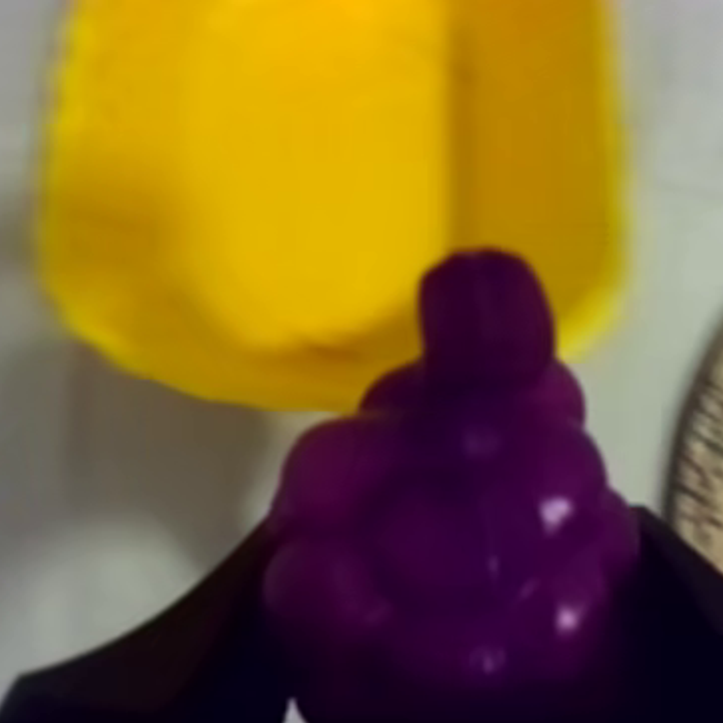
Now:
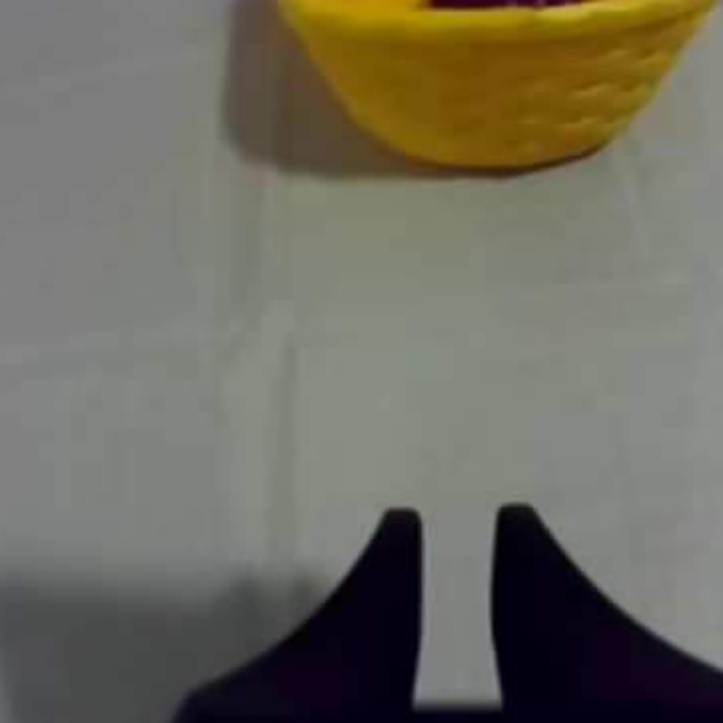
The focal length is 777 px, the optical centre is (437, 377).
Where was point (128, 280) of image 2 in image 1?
out of view
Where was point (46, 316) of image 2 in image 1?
out of view
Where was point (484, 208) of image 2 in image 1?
[284, 421]
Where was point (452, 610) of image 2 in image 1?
out of view
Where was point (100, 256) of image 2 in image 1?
out of view
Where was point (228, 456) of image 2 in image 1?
[31, 630]
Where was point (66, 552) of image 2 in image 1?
out of view
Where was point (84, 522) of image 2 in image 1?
out of view
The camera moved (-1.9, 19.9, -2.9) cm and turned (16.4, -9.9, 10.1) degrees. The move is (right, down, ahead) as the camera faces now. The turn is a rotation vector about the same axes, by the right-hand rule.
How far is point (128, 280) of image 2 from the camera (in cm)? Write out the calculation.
Match in image 1: out of view, so can't triangulate
Depth by eye ≈ 34.9 cm
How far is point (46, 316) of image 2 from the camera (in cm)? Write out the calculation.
Match in image 1: out of view, so can't triangulate
Depth by eye ≈ 34.5 cm
